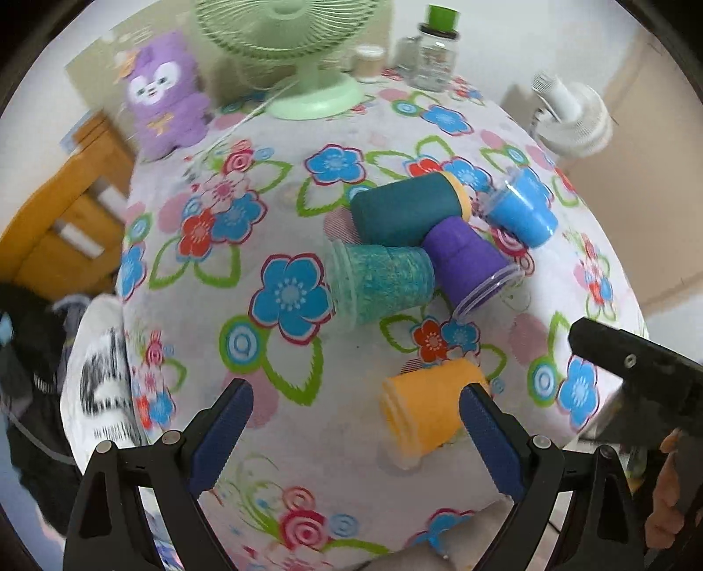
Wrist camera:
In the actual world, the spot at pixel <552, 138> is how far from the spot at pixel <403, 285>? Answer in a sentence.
The spot at pixel <552, 138> and the spot at pixel <403, 285> sit about 785 mm from each other.

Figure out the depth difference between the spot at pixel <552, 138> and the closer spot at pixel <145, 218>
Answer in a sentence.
Relative to the camera, the spot at pixel <552, 138> is deeper than the spot at pixel <145, 218> by 224 mm.

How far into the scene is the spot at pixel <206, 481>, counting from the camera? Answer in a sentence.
From where the picture was taken, the spot at pixel <206, 481> is about 63 mm away.

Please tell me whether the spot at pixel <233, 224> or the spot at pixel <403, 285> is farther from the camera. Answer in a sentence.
Out of the spot at pixel <233, 224> and the spot at pixel <403, 285>, the one further from the camera is the spot at pixel <233, 224>.

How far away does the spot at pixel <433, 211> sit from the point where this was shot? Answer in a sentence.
From the viewpoint of this photo, the spot at pixel <433, 211> is 229 mm away.

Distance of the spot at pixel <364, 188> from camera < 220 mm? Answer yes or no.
no

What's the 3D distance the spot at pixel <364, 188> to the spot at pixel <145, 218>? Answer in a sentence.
Measured in 3D, the distance from the spot at pixel <364, 188> to the spot at pixel <145, 218> is 313 mm.

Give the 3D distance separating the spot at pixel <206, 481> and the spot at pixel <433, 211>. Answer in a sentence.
The distance of the spot at pixel <206, 481> from the spot at pixel <433, 211> is about 249 mm.

